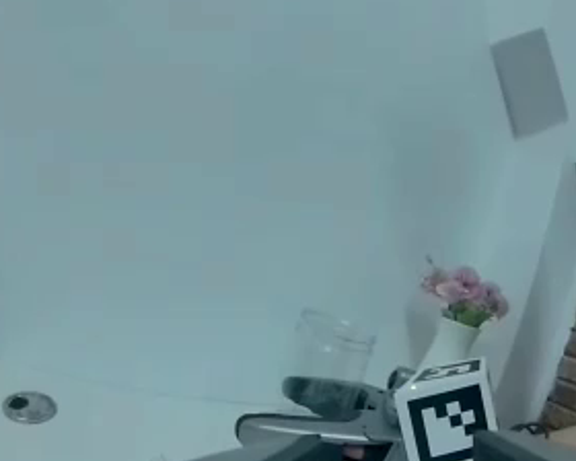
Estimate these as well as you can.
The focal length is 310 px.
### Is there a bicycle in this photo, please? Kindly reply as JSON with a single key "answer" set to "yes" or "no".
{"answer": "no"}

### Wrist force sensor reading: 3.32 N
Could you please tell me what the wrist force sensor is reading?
The wrist force sensor is reading 3.32 N.

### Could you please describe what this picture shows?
A robot's gripper with a black-and-white marker on it is near a clear, glass-like container and a white vase of pink flowers, against a pale bluish background.

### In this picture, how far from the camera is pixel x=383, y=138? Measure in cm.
54.7 cm

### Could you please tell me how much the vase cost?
Sorry, the photo can't show that.

